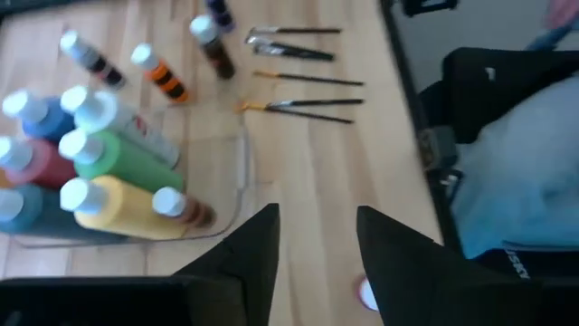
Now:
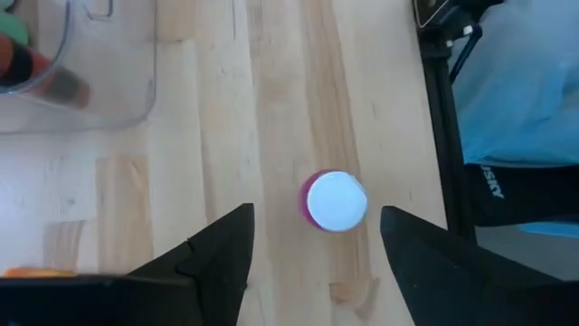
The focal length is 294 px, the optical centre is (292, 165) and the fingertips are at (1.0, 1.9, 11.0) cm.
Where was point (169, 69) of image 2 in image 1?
[264, 200]
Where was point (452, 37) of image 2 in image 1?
[445, 180]
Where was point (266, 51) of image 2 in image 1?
[325, 188]
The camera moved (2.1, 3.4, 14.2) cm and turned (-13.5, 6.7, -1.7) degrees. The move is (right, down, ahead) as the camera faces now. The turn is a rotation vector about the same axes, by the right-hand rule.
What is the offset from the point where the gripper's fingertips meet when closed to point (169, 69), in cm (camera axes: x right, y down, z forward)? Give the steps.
Same point in image 1: (264, 200)
Lens distortion: small
With the camera's turn undone = (264, 200) rotated by (13.5, -6.7, 1.7) degrees = (229, 129)
Parallax in x = 229 - 169 = 60 px
Pixels from centre = 229 - 292 = -63 px
Depth = (focal length * move right - pixels from centre * move ahead) / parallax = (294 * 2.1 - (-63) * 14.2) / 60 = (617.4 - (-894.6)) / 60 = 1512 / 60 = 25.2 cm
Right of the camera = (x - centre x) * depth / focal length = (169 - 292) * 25.2 / 294 = -10.5 cm
Down from the camera = (y - centre y) * depth / focal length = (69 - 165) * 25.2 / 294 = -8.2 cm
Offset = (right, down, depth) - fingertips = (-10.5, -8.2, 25.2) - (1.0, 1.9, 11.0) = (-11.5, -10.1, 14.2) cm
Between the fingers? no
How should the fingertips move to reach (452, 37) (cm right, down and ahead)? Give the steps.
Same point in image 1: (445, 180)
Lens distortion: small
With the camera's turn undone = (445, 180) rotated by (13.5, -6.7, 1.7) degrees = (406, 115)
Parallax in y = 115 - 37 = 78 px
Pixels from centre = 115 - 165 = -50 px
Depth = (focal length * move down - pixels from centre * move ahead) / parallax = (294 * 3.4 - (-50) * 14.2) / 78 = (999.6 - (-710)) / 78 = 1709.6 / 78 = 21.9 cm
Right of the camera ≈ 12.1 cm
Down from the camera ≈ -9.7 cm
Offset = (right, down, depth) - fingertips = (12.1, -9.7, 21.9) - (1.0, 1.9, 11.0) = (11.1, -11.6, 10.9) cm
Between the fingers? no
